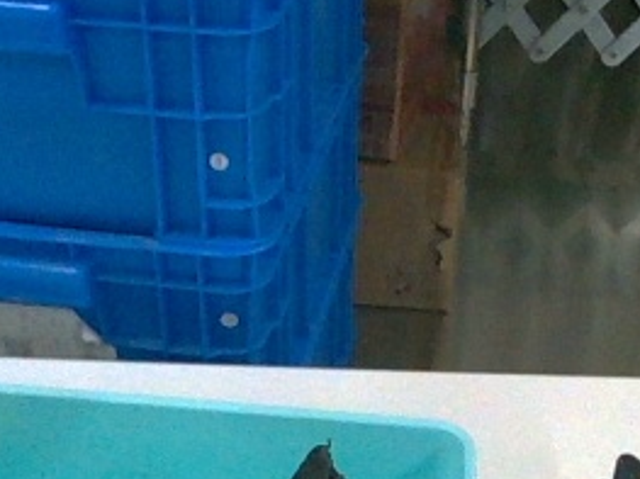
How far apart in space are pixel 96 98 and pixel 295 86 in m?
0.127

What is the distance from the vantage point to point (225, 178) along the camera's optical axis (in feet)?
1.847

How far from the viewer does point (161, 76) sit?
21.15 inches

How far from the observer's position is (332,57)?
72.9cm

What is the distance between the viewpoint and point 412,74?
1.008m

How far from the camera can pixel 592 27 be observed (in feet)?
4.596

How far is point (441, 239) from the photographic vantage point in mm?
1034

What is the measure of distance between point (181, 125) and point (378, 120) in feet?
1.507

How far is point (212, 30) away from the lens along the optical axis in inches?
20.38

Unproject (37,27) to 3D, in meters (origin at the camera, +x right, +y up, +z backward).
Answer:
(-0.147, 0.111, -0.522)

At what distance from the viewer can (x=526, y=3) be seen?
1397mm

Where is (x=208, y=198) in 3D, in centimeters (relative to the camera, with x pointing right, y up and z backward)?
(-6.4, 2.3, -56.8)

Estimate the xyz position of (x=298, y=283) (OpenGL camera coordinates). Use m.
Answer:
(-0.015, -0.032, -0.701)

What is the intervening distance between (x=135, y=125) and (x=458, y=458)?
0.298 m

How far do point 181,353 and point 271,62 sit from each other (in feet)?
0.637

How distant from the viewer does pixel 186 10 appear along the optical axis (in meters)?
0.517
